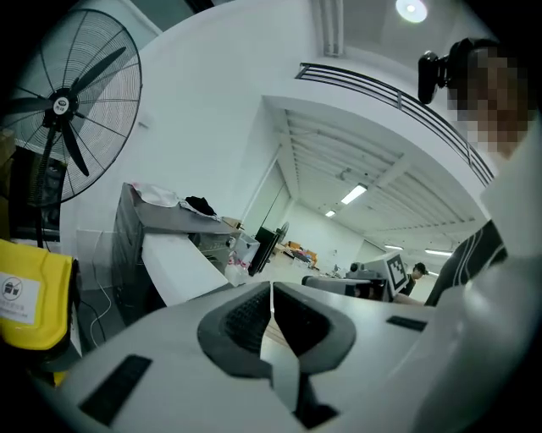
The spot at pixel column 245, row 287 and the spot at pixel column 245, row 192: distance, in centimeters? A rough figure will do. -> The distance is about 213 cm.
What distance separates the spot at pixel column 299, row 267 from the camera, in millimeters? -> Approximately 4504 mm.
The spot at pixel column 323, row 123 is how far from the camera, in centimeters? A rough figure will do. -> It's about 160 cm away.
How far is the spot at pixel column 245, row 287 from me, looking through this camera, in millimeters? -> Its depth is about 94 mm.
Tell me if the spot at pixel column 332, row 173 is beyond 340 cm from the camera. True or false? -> False.
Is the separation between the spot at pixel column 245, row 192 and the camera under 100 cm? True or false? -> False.
